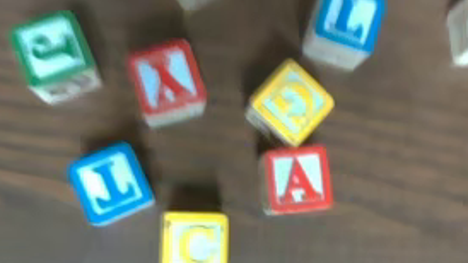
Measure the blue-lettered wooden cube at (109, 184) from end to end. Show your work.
Real size ~ 3.2 cm
Edges: (95, 152), (124, 215)
Apparent size = sqrt((124 - 95)**2 + (215 - 152)**2) = 69 px
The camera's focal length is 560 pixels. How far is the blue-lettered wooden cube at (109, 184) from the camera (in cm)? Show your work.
Depth = focal length * real size / apparent size = 560 * 3.2 / 69 = 26.0 cm
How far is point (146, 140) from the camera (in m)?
0.286
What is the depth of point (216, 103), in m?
0.291
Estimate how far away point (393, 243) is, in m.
0.300
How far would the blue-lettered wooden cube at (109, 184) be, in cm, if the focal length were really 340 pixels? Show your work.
Depth = focal length * real size / apparent size = 340 * 3.2 / 69 = 15.8 cm
